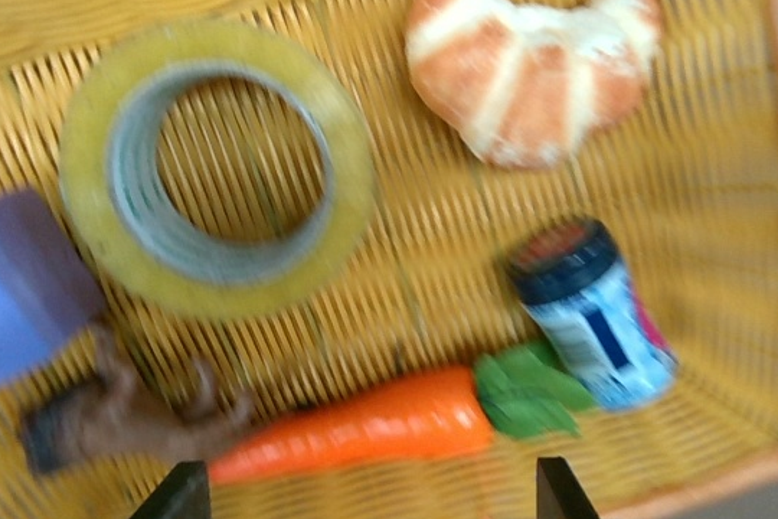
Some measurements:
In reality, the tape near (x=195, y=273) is 0.116 meters wide.
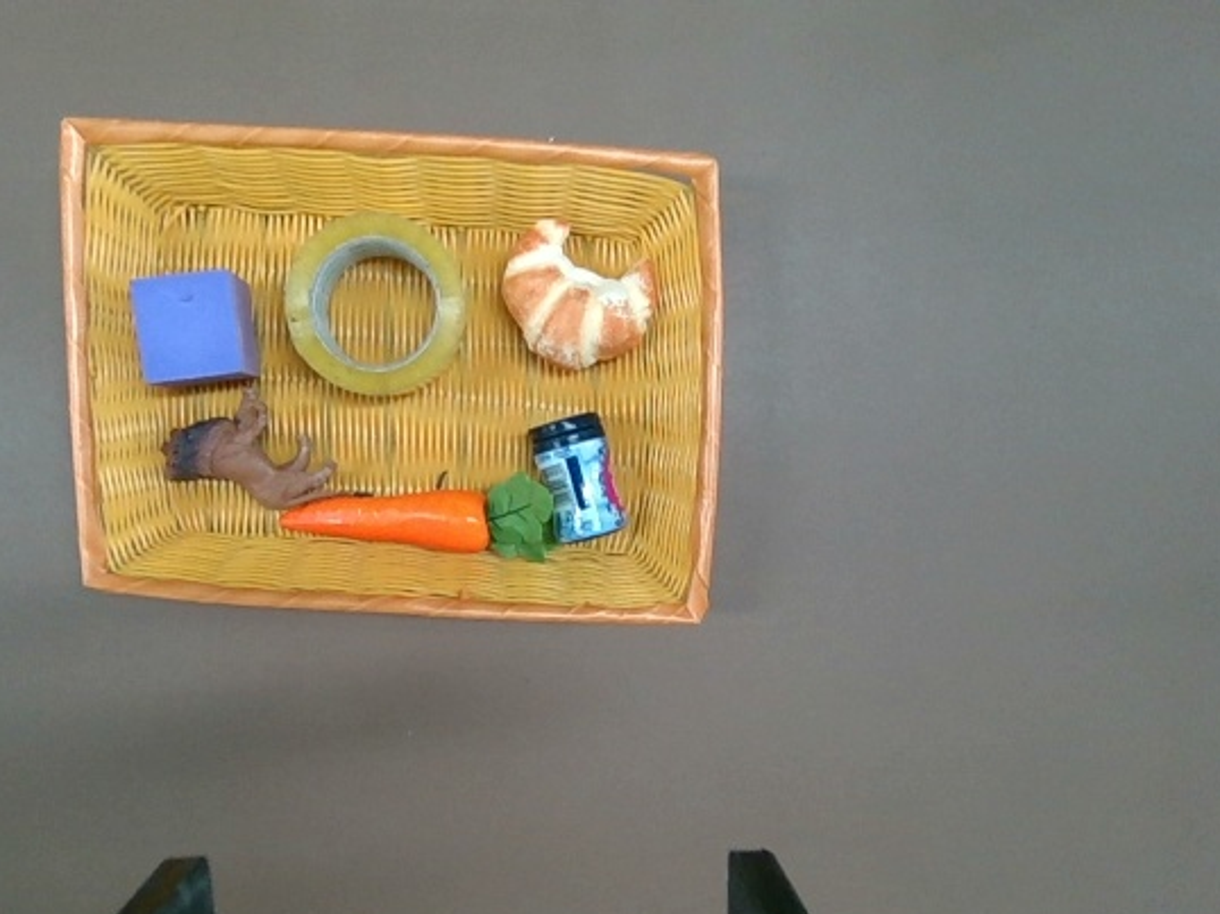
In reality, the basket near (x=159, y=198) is 0.394 meters wide.
